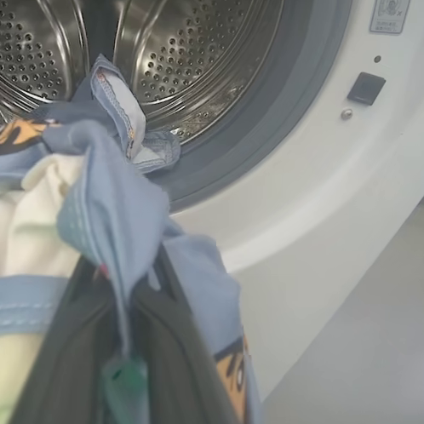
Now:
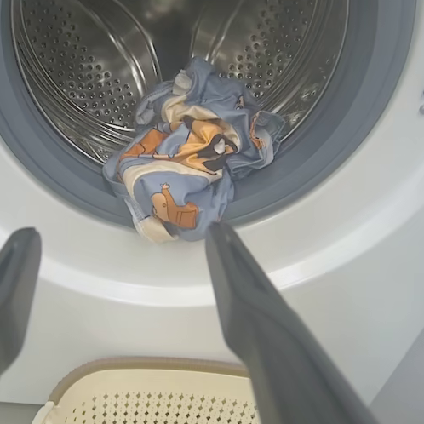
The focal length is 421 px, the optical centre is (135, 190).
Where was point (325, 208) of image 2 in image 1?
[236, 207]
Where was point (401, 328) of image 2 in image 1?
[296, 334]
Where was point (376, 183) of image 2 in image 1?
[289, 187]
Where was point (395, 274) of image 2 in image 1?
[296, 281]
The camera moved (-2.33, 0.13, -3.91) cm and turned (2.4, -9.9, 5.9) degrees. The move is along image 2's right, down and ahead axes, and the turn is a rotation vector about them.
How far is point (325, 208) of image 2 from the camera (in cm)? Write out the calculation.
In image 1: (236, 207)
Lens distortion: small
Corrected for the turn = (236, 207) rotated by (-2.4, 9.9, -5.9) degrees = (320, 211)
Disparity in x = 320 - 325 = -5 px, too small to triangulate
Estimated depth: about 37.4 cm
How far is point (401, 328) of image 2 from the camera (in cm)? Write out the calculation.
In image 1: (296, 334)
Lens distortion: too large to triangulate
Estimated depth: about 42.9 cm
